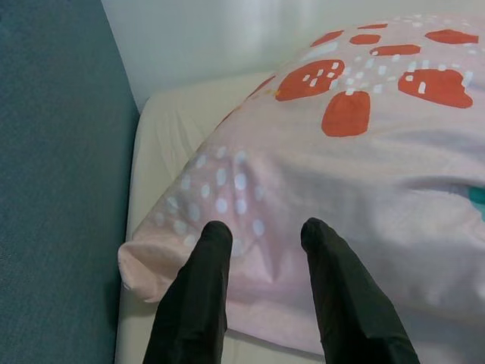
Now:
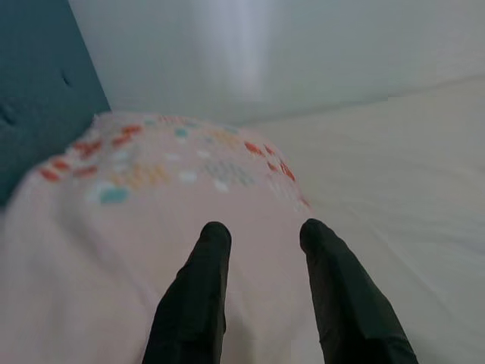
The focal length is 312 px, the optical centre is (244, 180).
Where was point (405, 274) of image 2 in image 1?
out of view
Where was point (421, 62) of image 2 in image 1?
out of view
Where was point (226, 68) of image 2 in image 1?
out of view
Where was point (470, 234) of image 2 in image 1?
out of view
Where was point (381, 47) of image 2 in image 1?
out of view
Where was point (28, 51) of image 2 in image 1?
out of view
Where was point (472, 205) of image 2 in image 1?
out of view
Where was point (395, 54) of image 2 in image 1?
out of view
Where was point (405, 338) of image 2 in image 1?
on the gripper
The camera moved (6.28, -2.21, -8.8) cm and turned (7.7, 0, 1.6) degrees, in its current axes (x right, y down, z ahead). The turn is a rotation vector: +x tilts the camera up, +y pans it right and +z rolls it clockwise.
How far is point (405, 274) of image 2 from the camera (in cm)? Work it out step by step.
Same point in image 1: out of view, so can't triangulate
Depth ≈ 38.8 cm
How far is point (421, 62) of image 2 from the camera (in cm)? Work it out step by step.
Same point in image 1: out of view, so can't triangulate
Depth ≈ 88.1 cm
